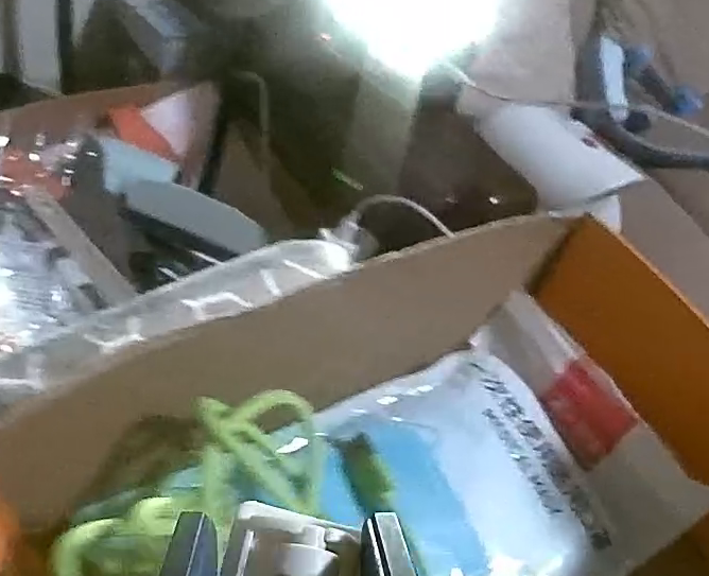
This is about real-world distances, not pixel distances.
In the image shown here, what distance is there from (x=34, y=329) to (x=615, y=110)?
3.078 ft

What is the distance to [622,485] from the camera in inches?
11.18

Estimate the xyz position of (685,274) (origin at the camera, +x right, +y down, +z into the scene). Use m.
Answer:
(0.483, -0.032, 0.873)

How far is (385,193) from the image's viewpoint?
0.569m

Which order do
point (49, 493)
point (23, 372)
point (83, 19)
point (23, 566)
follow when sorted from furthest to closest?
point (83, 19)
point (23, 372)
point (49, 493)
point (23, 566)

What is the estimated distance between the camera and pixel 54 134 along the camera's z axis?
64.3cm

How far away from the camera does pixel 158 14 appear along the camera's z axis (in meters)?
0.836

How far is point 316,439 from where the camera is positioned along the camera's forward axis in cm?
24.4

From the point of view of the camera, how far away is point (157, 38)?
79.9cm

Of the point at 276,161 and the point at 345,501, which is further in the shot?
the point at 276,161

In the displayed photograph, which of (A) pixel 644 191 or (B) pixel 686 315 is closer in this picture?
(B) pixel 686 315

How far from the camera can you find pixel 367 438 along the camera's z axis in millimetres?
265

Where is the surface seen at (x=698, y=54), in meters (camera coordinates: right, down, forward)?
(0.802, -0.557, 1.307)

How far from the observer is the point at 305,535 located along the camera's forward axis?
0.374ft

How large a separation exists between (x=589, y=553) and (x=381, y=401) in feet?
0.391

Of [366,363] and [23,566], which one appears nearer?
[23,566]

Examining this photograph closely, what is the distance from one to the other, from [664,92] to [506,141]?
60.6 cm

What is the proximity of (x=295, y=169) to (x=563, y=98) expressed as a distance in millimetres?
571

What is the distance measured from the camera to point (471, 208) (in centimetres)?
50.2

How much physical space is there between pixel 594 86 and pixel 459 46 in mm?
620

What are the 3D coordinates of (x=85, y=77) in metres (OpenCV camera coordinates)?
(-0.424, -0.353, 0.966)

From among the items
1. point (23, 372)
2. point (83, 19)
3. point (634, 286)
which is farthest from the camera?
point (83, 19)

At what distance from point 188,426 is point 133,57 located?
0.799 m
